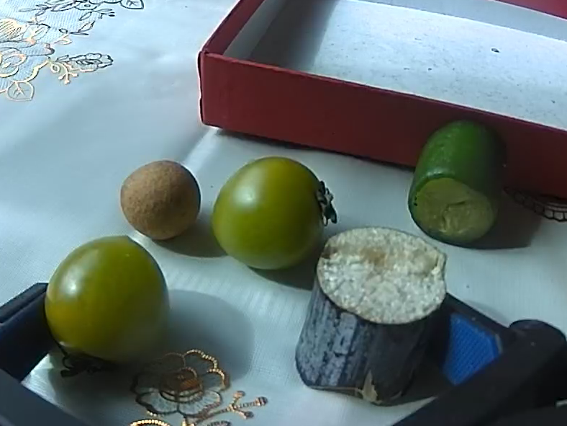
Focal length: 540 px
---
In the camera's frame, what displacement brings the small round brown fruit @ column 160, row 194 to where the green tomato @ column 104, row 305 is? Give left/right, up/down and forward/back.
left 0.7 centimetres, down 2.3 centimetres and back 4.5 centimetres
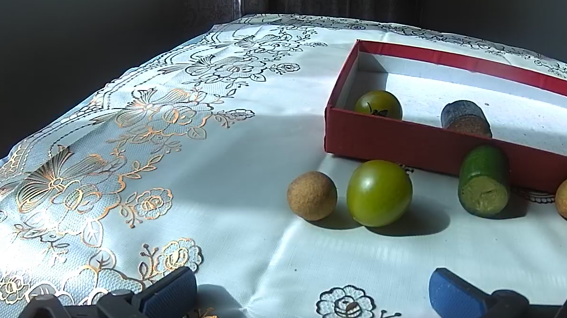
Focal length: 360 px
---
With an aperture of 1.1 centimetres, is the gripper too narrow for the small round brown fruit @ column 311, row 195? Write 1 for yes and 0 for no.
1
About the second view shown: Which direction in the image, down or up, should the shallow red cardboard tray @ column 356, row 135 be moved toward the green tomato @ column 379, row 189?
down
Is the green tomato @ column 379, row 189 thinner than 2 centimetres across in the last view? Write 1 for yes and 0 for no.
0
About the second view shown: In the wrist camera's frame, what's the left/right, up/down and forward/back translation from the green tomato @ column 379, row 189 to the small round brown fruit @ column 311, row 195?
left 3.3 centimetres, down 0.3 centimetres and forward 0.8 centimetres
